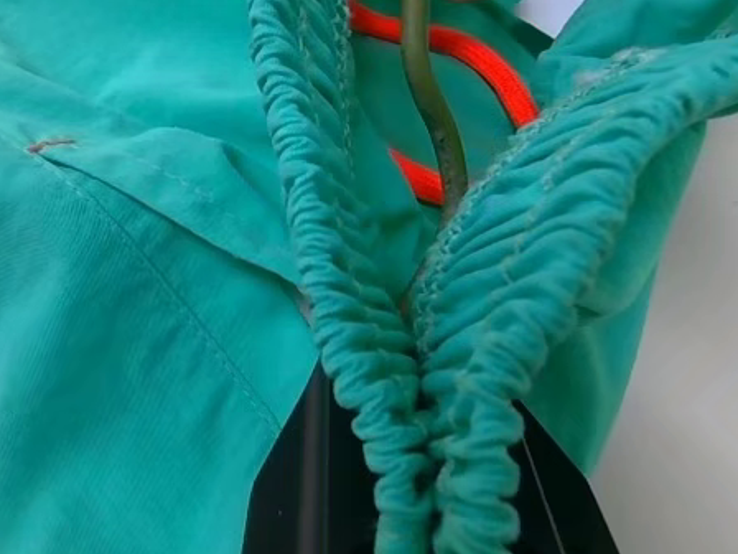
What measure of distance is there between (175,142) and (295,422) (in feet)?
0.224

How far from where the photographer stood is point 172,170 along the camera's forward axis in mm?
110

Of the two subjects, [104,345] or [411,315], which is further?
[104,345]

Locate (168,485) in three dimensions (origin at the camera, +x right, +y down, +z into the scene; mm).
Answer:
(-31, 33, 100)

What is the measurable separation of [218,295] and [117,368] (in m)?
0.021

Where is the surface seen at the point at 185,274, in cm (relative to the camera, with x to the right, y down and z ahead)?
(-3.1, 0.0, 10.7)

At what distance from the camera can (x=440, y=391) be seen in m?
0.066

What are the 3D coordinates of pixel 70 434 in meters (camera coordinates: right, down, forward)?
(-0.049, 0.026, 0.103)

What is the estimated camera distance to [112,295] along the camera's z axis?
105 millimetres

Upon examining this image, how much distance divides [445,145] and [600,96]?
1.13 inches

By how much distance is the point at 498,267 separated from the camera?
0.069 m

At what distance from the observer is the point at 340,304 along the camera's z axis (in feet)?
0.219

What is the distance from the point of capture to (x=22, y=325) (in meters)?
0.106

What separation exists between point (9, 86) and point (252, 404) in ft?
0.285

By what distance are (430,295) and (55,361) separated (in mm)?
66

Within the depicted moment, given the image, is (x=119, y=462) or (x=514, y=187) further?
(x=119, y=462)

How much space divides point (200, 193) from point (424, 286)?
0.049 metres

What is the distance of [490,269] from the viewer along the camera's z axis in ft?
0.227

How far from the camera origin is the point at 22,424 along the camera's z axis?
10.2 centimetres

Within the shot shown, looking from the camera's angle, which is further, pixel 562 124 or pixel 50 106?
pixel 50 106

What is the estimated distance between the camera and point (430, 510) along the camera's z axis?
0.060 meters
